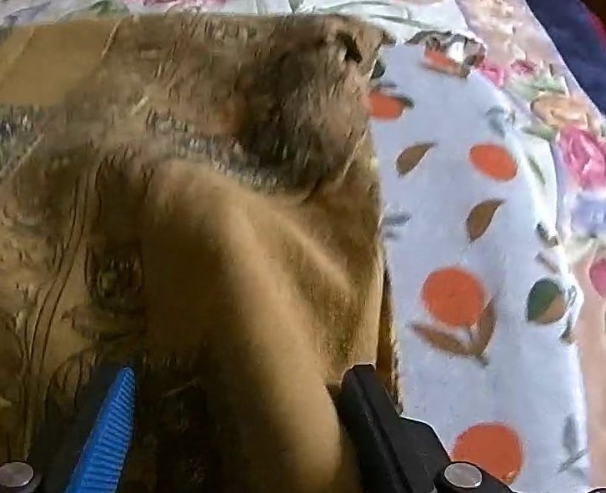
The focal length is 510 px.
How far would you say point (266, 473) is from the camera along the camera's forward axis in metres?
0.094

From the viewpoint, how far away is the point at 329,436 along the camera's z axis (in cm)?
9.4

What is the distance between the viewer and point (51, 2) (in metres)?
0.905

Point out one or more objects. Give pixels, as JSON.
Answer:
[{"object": "flowery blanket", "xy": [491, 196]}]

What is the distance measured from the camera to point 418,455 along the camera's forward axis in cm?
8.4

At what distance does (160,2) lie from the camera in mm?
892

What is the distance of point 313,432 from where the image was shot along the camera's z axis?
0.093 meters

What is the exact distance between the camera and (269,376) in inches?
3.90
